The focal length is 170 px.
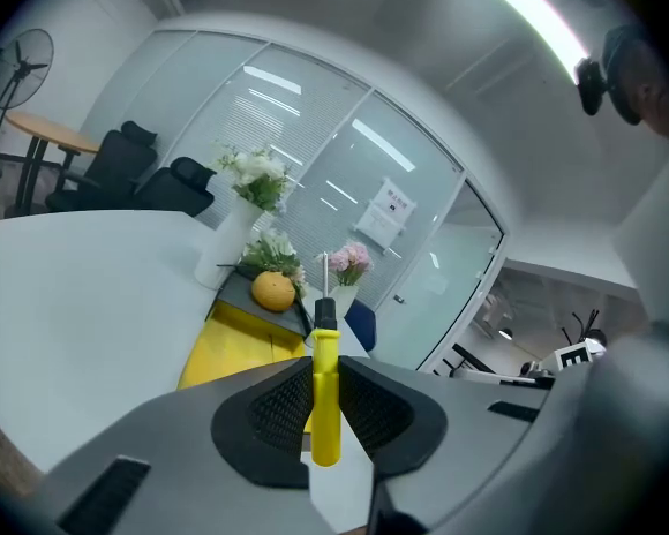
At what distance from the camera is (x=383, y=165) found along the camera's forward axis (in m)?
1.27

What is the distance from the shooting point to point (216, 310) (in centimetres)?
30.6

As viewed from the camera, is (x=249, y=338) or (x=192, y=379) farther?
(x=249, y=338)

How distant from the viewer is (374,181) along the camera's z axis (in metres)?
1.28

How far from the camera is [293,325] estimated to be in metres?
0.35

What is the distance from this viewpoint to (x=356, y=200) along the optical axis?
1283mm

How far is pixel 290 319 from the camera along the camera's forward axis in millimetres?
369

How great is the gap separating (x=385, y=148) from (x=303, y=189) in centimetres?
76.7

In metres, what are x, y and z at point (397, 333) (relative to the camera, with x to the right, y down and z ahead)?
(0.727, 0.758, 1.872)

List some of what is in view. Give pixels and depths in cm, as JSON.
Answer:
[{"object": "screwdriver", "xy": [323, 390], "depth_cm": 9.9}]

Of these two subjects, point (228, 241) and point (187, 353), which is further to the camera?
point (228, 241)

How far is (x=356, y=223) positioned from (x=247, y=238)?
1026 millimetres

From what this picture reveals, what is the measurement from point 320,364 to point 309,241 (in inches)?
47.71

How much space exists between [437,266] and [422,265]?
0.658 ft

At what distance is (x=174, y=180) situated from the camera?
2.570 feet

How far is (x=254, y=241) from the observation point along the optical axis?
1.359 feet

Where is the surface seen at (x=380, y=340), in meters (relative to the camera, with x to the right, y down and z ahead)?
(0.538, 0.854, 1.914)

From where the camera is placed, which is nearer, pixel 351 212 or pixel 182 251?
pixel 182 251
